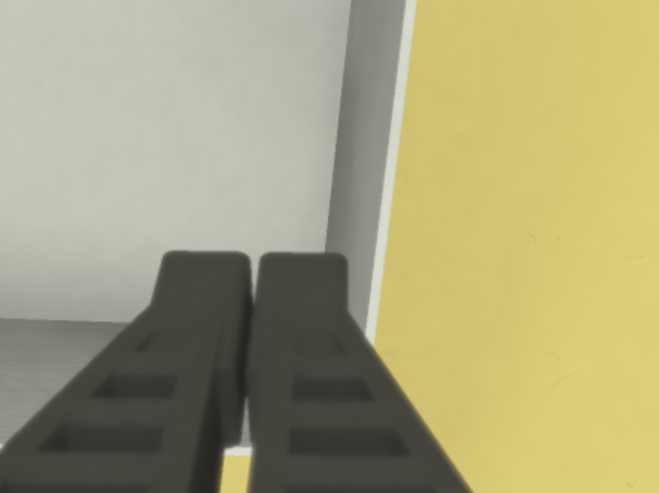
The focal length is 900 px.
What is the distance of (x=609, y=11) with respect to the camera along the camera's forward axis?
0.311m

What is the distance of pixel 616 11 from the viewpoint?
311mm

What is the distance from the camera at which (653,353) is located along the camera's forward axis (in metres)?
0.359

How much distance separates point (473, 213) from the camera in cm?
32.9

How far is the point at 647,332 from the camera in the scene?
1.167 feet

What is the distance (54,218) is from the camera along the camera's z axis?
0.305m

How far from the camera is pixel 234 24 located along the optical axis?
29.2 cm

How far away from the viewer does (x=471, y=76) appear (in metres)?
0.312
